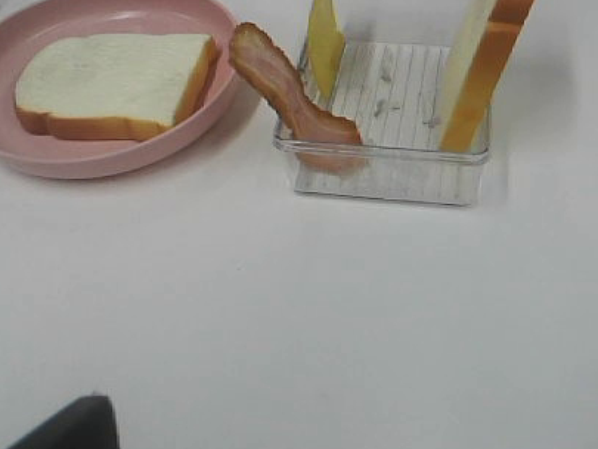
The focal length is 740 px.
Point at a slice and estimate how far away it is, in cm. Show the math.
Pixel: (101, 86)
Edge pixels: (16, 86), (204, 86)
Span in the image = 204 - 16 = 188 px
True span ~ 12.8 cm
Distance = focal length * true span / span in the image = 740 * 12.8 / 188 = 50.4 cm
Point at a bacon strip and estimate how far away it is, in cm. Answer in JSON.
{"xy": [257, 59], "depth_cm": 43.8}
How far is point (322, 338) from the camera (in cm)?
41.0
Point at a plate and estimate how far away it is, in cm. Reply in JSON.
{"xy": [139, 8], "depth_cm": 60.1}
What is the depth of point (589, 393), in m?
0.384
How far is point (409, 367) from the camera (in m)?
0.396
